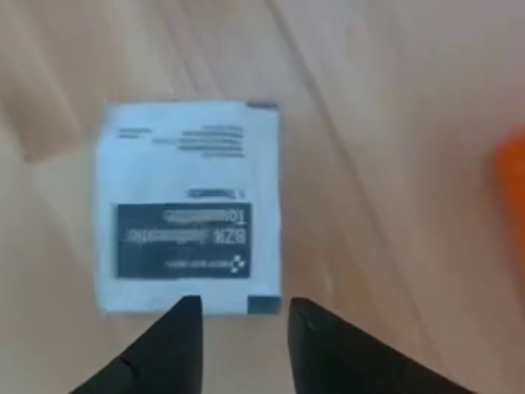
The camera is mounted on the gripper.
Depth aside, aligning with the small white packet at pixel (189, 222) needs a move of 14 mm to the left and 14 mm up.
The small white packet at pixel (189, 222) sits 128 mm from the camera.
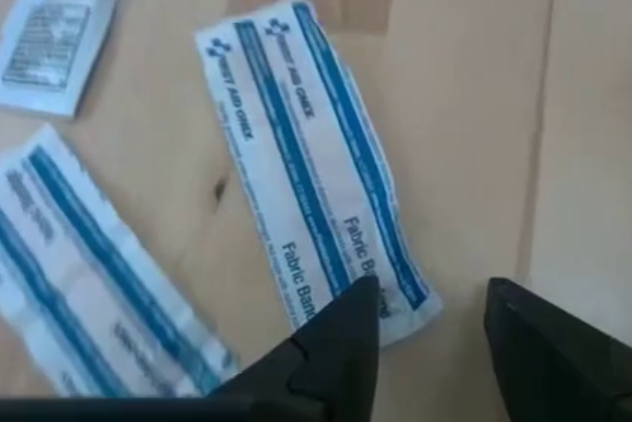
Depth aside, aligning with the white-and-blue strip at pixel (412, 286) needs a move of 6 mm to the left and 8 mm up.
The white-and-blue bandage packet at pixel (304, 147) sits 106 mm from the camera.
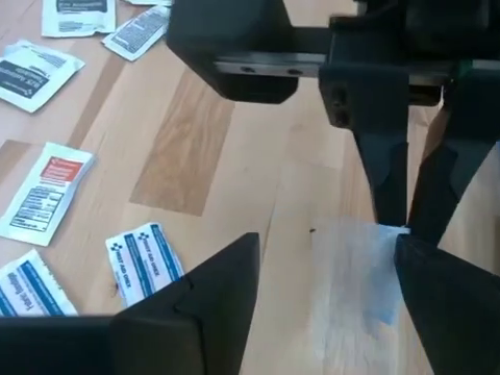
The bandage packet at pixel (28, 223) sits 194 mm from the camera.
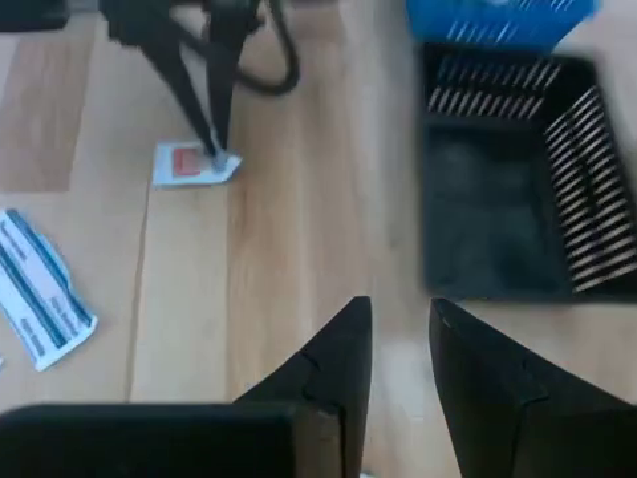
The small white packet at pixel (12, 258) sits 220 mm from the camera.
